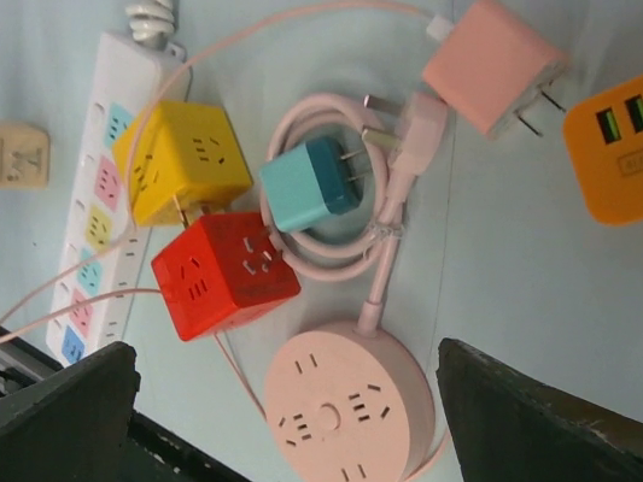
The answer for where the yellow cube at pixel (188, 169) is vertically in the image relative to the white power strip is down.
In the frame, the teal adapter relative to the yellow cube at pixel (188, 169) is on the right.
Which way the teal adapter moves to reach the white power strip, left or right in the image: left.
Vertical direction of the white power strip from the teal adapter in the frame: up
